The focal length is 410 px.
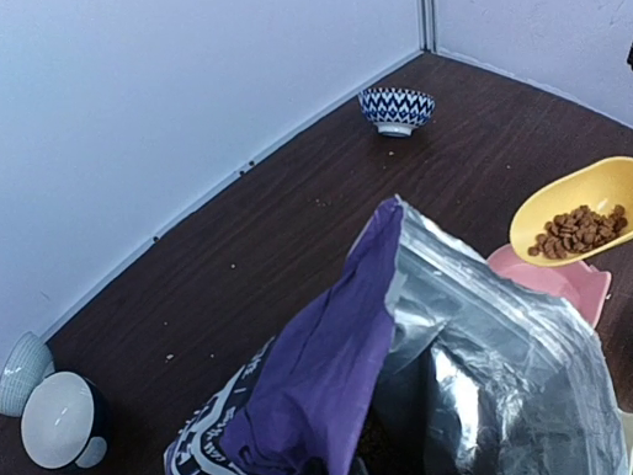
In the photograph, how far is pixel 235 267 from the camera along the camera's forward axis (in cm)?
51.4

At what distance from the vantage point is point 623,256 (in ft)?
1.340

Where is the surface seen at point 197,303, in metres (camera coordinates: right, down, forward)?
(-0.146, 0.079, 0.489)

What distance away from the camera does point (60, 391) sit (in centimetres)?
38.3

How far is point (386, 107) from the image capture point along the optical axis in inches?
22.00

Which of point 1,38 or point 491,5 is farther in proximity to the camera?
point 491,5

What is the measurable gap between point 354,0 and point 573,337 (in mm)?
689

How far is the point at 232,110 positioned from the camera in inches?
23.75

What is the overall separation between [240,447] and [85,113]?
480 millimetres

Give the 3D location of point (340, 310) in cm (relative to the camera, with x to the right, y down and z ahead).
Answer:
(0.7, 2.3, 12.8)

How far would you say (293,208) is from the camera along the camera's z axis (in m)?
0.563

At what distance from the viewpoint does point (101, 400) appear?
1.211 ft

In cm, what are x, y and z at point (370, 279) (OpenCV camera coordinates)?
(1.8, 1.4, 13.4)

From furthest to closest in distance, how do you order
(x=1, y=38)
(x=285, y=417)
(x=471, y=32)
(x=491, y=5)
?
(x=471, y=32), (x=491, y=5), (x=1, y=38), (x=285, y=417)

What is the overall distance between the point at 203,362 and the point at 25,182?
0.316 meters

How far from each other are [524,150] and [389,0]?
402 mm

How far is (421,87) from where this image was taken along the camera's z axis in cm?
71.1

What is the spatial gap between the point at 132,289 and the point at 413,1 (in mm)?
756

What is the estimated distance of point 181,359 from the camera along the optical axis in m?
0.440

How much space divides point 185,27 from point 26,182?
28.5 centimetres

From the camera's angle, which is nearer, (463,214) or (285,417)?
(285,417)

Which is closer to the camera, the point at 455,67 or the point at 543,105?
the point at 543,105

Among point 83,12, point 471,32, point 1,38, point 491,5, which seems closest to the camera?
point 1,38
